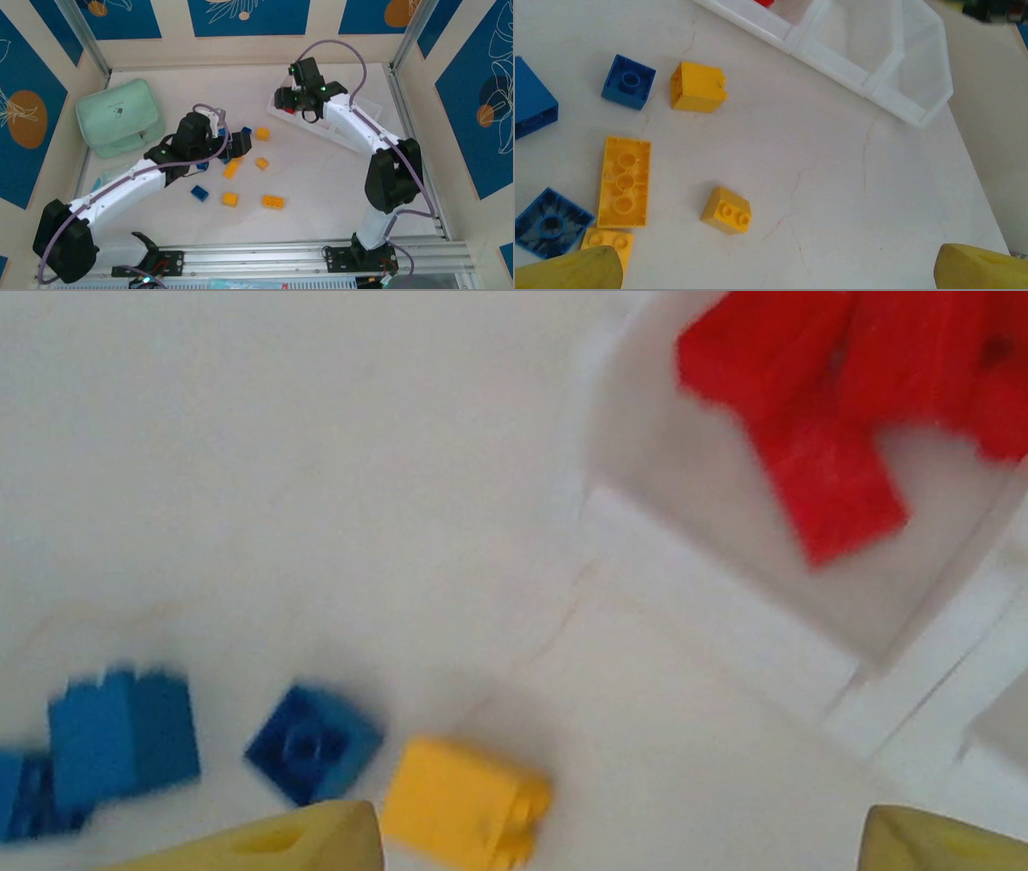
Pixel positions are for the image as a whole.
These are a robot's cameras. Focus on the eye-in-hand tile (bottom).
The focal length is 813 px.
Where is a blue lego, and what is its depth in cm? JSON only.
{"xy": [311, 741], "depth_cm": 26.8}
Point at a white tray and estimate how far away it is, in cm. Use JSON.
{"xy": [707, 585], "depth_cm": 22.6}
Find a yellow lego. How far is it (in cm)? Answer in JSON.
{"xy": [469, 806], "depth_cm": 23.9}
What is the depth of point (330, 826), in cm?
8.3
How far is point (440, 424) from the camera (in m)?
0.301
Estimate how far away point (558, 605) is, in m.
0.277
